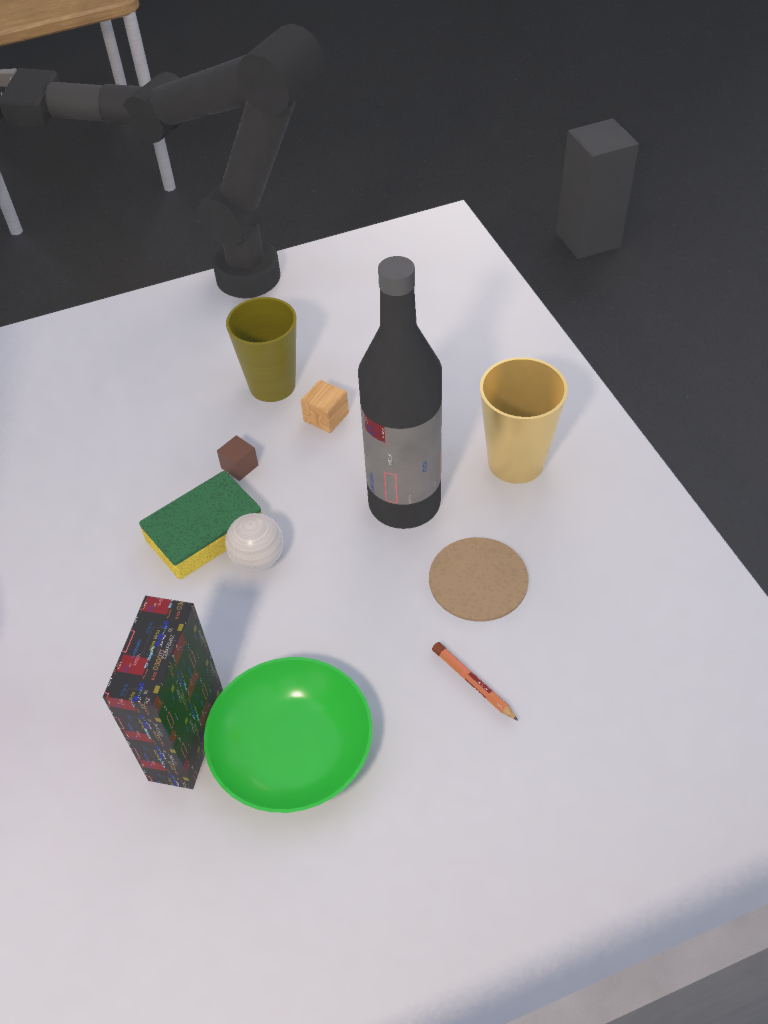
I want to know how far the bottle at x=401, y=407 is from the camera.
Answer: 89.1 cm
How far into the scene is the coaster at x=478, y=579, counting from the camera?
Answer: 98.4 cm
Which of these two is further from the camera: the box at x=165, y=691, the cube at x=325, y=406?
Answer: the cube
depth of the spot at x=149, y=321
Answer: 124.3 cm
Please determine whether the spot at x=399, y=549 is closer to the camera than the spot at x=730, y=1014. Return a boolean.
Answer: false
